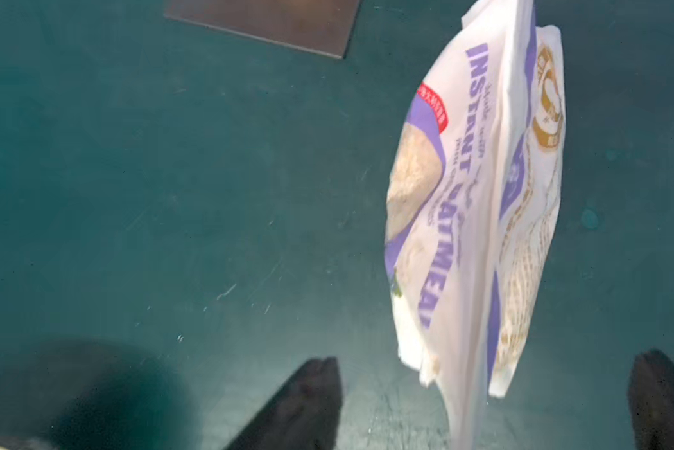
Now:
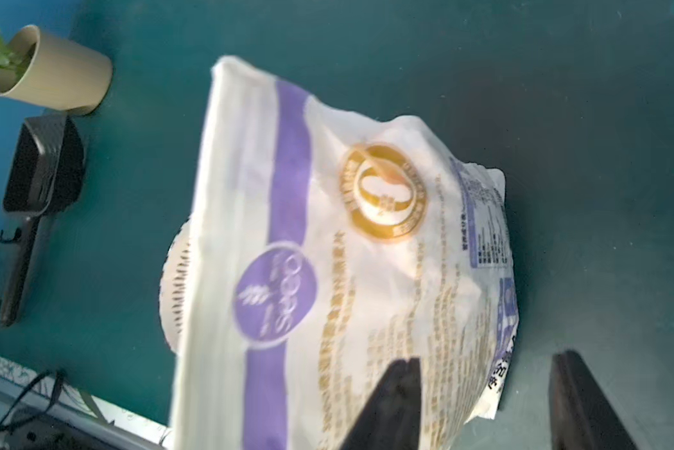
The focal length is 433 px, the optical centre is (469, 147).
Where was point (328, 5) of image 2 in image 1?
[164, 104]
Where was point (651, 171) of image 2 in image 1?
[555, 396]
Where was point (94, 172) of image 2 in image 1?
out of view
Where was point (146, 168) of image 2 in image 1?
out of view
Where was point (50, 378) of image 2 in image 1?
out of view
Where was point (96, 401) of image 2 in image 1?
out of view
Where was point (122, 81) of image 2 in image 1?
out of view
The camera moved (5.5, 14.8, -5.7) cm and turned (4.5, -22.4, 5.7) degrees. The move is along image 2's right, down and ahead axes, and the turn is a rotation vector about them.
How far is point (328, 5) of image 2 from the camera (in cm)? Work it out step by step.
In image 1: (164, 104)
Lens distortion: small, but non-square pixels can throw off triangulation
Depth: about 43.7 cm
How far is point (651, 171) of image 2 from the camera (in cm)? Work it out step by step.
In image 1: (555, 396)
Lens distortion: small, but non-square pixels can throw off triangulation
Depth: about 28.5 cm
